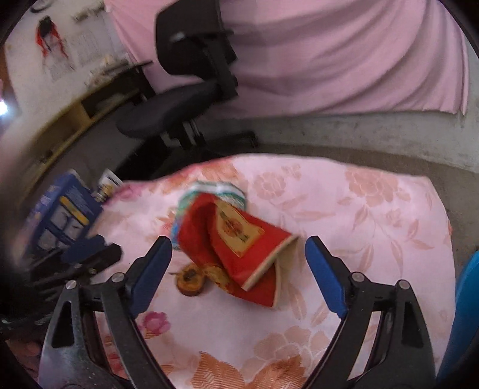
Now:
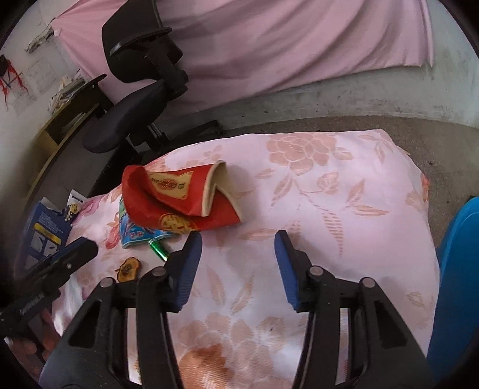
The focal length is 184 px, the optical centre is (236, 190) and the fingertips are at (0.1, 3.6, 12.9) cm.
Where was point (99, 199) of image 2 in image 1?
[140, 186]
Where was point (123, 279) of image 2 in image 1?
[184, 286]
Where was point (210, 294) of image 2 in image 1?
[290, 309]
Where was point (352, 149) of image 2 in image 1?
[410, 192]
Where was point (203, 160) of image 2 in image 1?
[283, 175]
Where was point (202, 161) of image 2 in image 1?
[282, 175]
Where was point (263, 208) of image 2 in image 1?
[345, 231]
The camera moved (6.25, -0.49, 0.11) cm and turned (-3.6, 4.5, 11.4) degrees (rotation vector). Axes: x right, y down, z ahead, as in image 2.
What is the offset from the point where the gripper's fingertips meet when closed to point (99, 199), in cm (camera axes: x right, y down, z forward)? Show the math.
Same point in image 1: (140, 186)
Lens distortion: too large to triangulate
Depth by eye ≈ 24.7 cm
Right of the camera ≈ -23.0 cm
Down from the camera ≈ 1.4 cm
From the fingertips = (right, down, depth) - fingertips = (-23.0, 1.4, 24.7) - (0.1, 3.6, 12.9) = (-23.1, -2.2, 11.8) cm
If I closed now, would that point be between the fingertips? no
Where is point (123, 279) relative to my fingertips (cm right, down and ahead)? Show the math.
Same point in image 1: (184, 286)
Lens distortion: too large to triangulate
Depth by eye ≈ 12.6 cm
Right of the camera ≈ -10.0 cm
Down from the camera ≈ 7.8 cm
From the fingertips = (right, down, depth) - fingertips = (-10.0, 7.8, 12.6) - (0.1, 3.6, 12.9) = (-10.1, 4.2, -0.3) cm
If I closed now, would that point be between the fingertips? no
